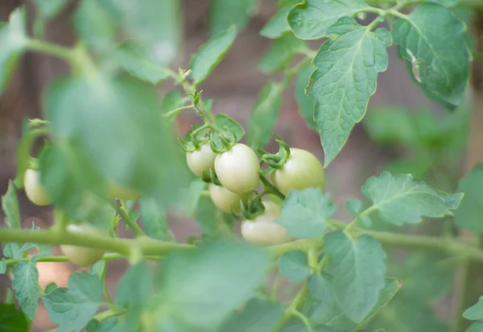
the green tomato @ (299,172) range from camera: 42.0 cm
the green leaf @ (345,80) z-depth: 41.2 cm
range to the point at (358,41): 41.4 cm
the unripe tomato cluster @ (247,180) distance from viewpoint: 40.7 cm
